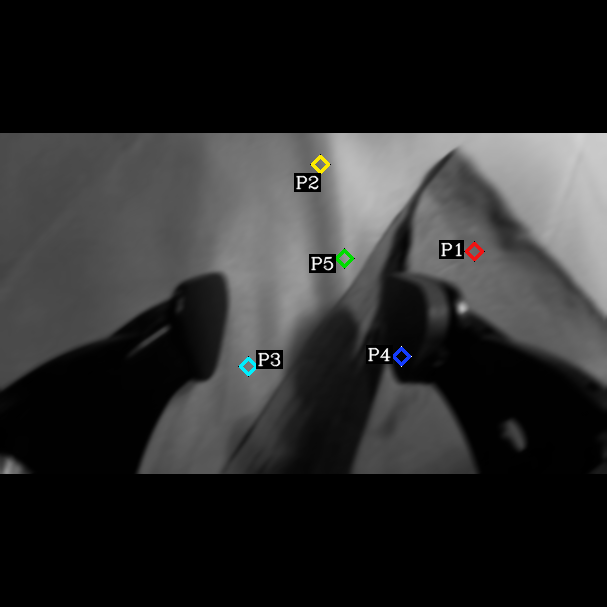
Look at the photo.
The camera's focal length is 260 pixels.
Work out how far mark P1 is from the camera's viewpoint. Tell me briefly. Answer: About 171 mm.
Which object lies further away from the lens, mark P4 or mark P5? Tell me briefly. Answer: Mark P5, by depth.
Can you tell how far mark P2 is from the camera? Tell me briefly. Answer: Maybe 161 mm.
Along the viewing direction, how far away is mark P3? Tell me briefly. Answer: Looks like 140 mm.
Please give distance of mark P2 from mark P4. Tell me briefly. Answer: It's about 131 mm.
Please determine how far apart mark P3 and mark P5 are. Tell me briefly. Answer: Roughly 84 mm.
